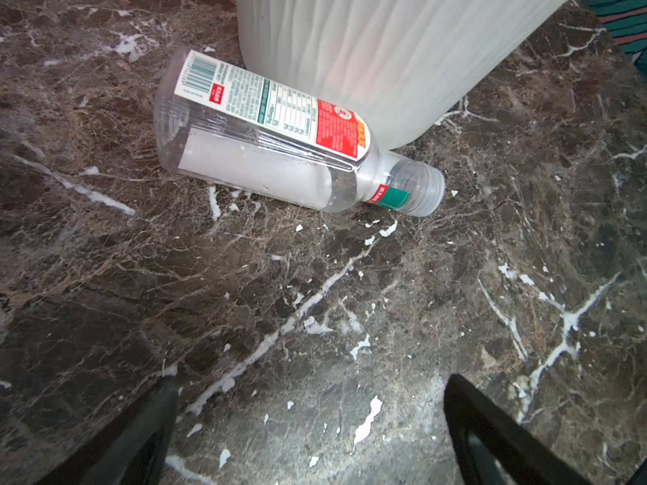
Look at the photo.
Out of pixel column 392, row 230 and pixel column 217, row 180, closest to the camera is pixel column 217, row 180.
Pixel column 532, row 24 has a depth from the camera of 6.1 inches.
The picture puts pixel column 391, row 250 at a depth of 9.2 inches.
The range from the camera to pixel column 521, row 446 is 2.7 inches.
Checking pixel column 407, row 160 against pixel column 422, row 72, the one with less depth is pixel column 422, row 72.
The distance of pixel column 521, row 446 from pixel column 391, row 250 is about 6.7 inches.
